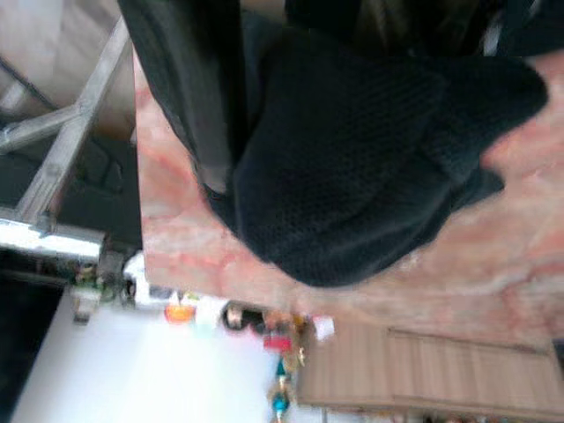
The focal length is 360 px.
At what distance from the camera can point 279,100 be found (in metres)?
0.066

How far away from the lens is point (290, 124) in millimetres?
64

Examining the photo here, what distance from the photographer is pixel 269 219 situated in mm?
63

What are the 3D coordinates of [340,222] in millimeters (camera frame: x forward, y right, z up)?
(59, 10, -3)

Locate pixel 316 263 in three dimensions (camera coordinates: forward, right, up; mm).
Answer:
(66, 6, -11)

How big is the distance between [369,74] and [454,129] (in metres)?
0.016

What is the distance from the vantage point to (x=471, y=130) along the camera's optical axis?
0.055 meters

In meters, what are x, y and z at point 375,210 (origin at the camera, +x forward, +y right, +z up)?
(0.060, 0.016, -0.001)

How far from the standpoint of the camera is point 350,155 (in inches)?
2.31

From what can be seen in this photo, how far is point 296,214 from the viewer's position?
2.35 inches

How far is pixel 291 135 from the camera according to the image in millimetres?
64

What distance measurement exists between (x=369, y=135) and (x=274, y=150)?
1.7 cm

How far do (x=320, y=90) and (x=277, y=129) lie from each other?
1.1 centimetres

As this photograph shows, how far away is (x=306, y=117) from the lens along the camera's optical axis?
0.063 metres

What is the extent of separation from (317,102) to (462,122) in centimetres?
2.3

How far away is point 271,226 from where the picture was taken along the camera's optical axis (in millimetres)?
63
